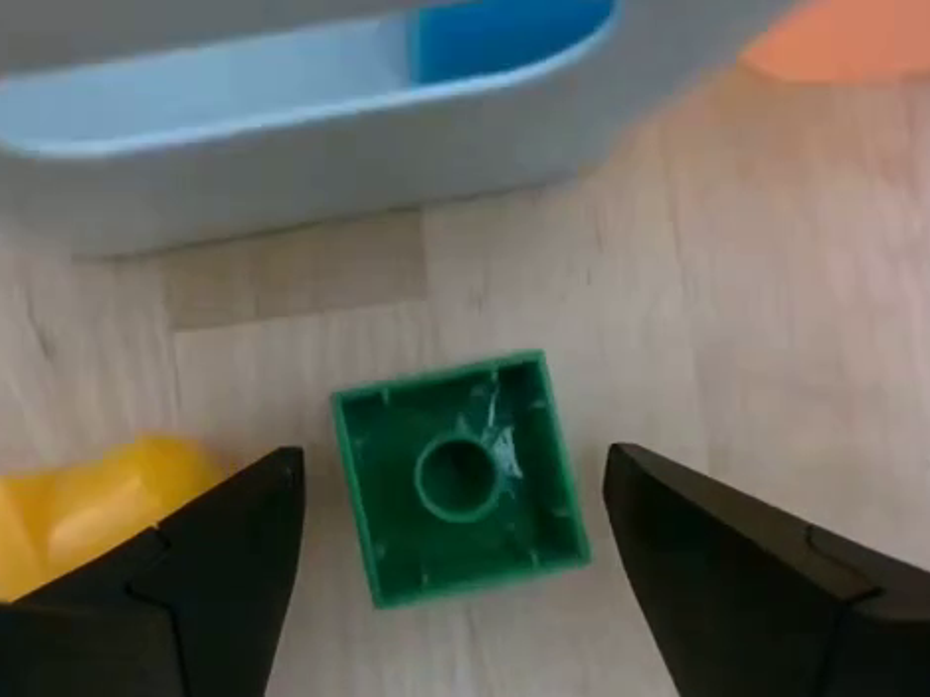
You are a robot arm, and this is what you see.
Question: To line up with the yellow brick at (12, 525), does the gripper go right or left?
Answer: Left

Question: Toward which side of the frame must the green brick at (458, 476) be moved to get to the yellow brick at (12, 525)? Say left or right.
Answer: Left

